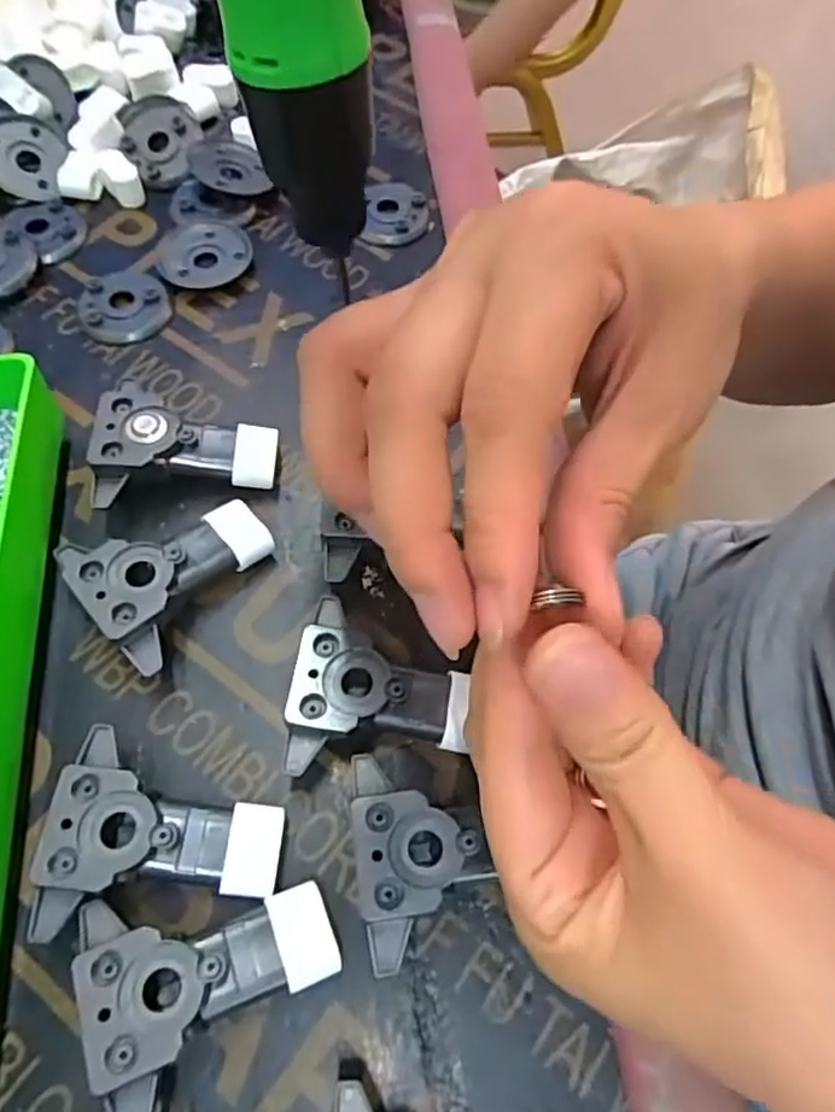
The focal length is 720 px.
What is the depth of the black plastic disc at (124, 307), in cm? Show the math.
Opposite edges: (77, 307), (172, 307)
Physical size ≈ 4.2 cm
Apparent size = 172 − 77 = 95 px
Distance from the camera = focal length × physical size / apparent size = 720 × 4.2 / 95 = 31.8 cm
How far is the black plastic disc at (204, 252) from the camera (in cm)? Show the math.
Opposite edges: (156, 255), (253, 255)
Physical size ≈ 4.5 cm
Apparent size = 253 − 156 = 97 px
Distance from the camera = focal length × physical size / apparent size = 720 × 4.5 / 97 = 33.4 cm
